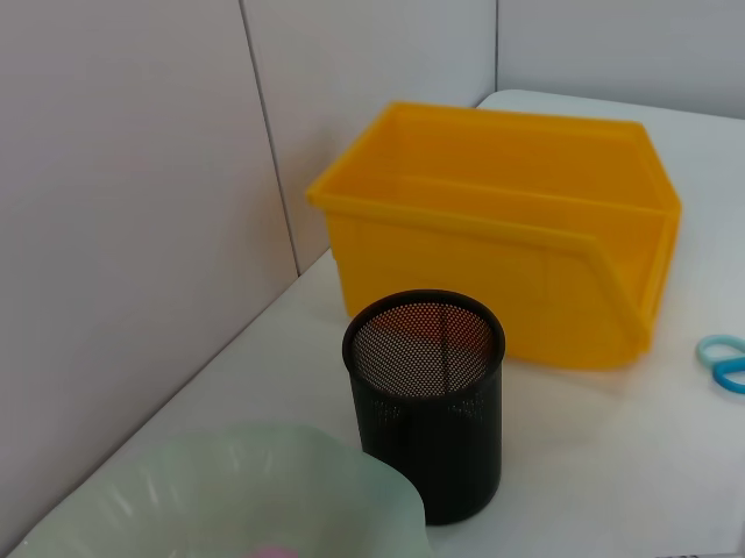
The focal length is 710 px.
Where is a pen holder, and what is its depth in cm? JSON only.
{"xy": [425, 401], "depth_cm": 33.1}
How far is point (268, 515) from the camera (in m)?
0.39
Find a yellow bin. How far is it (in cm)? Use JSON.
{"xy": [502, 233], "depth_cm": 40.6}
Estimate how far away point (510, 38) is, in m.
0.81
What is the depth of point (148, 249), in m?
0.43
